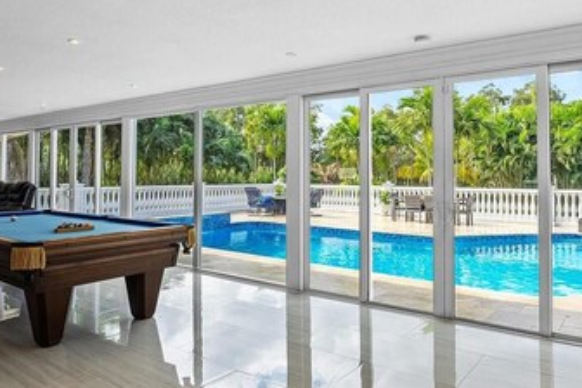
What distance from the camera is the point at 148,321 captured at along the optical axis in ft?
13.7

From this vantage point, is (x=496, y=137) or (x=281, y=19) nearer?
(x=281, y=19)

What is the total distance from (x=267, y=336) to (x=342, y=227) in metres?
2.17

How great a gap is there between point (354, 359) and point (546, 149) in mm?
2328

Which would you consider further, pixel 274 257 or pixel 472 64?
pixel 274 257

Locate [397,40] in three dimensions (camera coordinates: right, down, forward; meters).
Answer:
(0.94, -1.35, 4.15)

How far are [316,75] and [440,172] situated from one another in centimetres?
176

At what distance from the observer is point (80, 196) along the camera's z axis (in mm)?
8471

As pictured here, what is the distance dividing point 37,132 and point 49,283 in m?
6.98

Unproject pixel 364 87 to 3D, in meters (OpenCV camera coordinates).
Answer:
(0.77, -1.11, 4.90)

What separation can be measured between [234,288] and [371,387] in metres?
2.73

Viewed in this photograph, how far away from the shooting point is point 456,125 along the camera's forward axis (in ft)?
14.3

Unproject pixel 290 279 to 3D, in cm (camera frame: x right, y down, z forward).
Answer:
(-1, 96, 539)

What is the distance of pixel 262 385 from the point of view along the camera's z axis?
291 centimetres

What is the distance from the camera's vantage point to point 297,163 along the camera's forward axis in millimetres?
5416

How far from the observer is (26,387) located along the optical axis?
2.84 meters

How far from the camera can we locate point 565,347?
11.9 ft

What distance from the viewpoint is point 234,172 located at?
355 inches

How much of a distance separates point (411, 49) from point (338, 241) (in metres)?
2.67

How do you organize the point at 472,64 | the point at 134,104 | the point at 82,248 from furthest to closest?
1. the point at 134,104
2. the point at 472,64
3. the point at 82,248

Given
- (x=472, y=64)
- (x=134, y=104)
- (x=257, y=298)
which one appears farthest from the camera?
(x=134, y=104)

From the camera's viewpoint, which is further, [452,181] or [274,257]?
[274,257]

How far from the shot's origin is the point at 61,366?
317 cm
